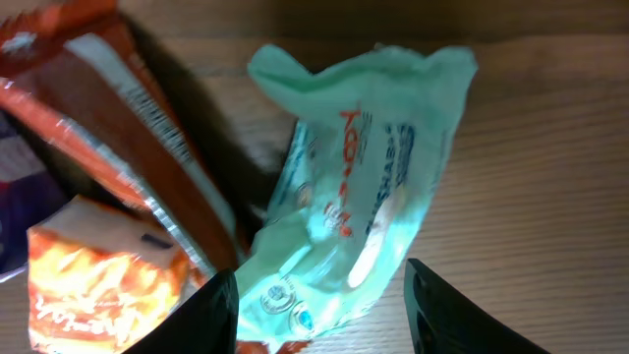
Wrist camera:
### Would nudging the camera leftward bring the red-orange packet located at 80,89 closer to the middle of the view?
Yes.

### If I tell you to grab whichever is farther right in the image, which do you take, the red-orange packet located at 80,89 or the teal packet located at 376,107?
The teal packet.

